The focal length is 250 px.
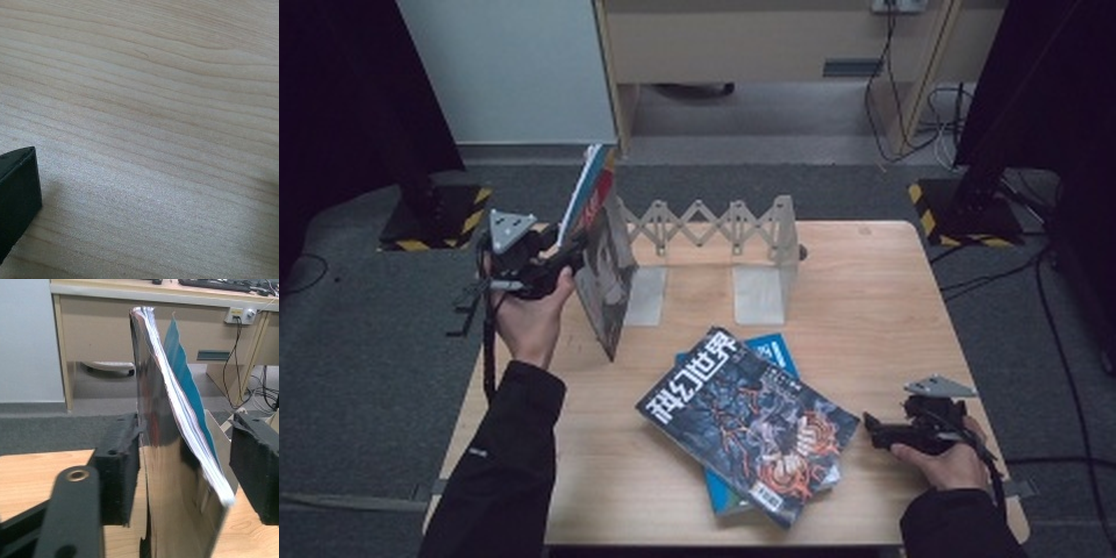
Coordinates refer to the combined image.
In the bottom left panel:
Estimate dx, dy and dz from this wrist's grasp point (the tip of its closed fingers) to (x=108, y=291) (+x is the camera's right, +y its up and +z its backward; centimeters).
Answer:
(-16.8, 63.3, -113.7)

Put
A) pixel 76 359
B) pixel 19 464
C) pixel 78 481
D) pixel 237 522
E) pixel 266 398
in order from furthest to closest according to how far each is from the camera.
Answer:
1. pixel 266 398
2. pixel 76 359
3. pixel 19 464
4. pixel 237 522
5. pixel 78 481

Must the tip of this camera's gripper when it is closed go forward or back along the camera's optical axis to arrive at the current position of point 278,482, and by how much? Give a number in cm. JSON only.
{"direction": "back", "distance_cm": 4.0}

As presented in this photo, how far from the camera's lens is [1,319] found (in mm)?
1278

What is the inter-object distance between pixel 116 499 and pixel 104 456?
0.014 metres

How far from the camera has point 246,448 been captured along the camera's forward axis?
86mm

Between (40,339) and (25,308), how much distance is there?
6.31 inches

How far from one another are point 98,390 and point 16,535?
1868mm

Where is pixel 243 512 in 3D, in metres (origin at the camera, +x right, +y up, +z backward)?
(0.160, -0.144, -0.375)

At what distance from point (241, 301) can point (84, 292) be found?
847 mm

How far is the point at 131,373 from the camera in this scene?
2116 millimetres

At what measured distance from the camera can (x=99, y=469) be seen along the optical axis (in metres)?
0.073

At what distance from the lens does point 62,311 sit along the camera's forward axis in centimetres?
129.8

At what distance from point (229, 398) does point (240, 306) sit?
66.6cm

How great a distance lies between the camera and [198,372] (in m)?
2.224

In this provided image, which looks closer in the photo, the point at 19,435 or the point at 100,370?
the point at 19,435

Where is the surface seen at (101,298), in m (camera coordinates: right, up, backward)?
(-0.188, 0.606, -1.283)

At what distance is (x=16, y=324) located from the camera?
1.302 meters

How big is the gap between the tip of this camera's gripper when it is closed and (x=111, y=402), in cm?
166.6

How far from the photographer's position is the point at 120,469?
0.073 m

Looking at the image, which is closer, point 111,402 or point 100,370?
point 111,402

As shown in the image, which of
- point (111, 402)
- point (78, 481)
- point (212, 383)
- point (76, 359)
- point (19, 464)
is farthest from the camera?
point (212, 383)

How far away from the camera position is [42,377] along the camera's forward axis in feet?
4.892

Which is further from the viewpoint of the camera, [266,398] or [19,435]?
[266,398]

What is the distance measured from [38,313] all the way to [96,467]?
4.619 ft

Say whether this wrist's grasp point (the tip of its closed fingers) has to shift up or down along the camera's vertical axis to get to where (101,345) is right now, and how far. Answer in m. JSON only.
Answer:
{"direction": "up", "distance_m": 0.415}

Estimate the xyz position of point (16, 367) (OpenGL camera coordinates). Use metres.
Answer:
(-0.669, 0.278, -1.437)
